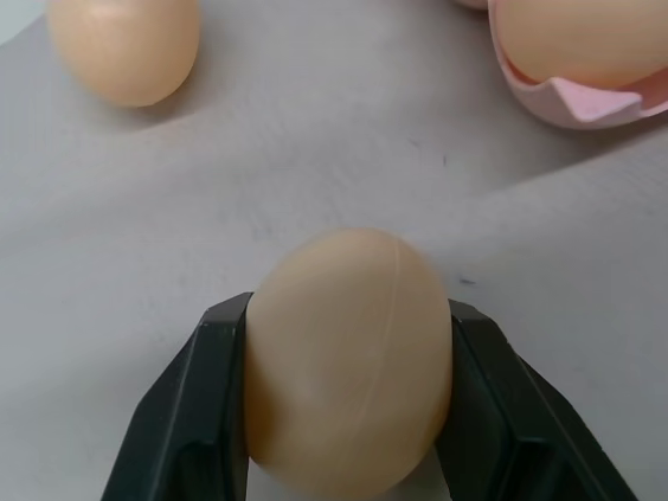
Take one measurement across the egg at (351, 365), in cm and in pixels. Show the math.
Real size ≈ 3.3 cm
Opposite edges: (245, 365), (450, 365)
Size in the image = 450 − 245 = 205 px
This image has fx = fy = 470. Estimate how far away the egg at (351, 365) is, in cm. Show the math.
Distance from the camera = focal length × real size ÷ size in the image = 470 × 3.3 ÷ 205 = 7.6 cm
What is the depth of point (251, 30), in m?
0.137
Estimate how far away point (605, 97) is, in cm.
8.6
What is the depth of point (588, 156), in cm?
10.6
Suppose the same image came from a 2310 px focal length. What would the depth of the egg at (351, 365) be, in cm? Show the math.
Distance from the camera = focal length × real size ÷ size in the image = 2310 × 3.3 ÷ 205 = 37.2 cm
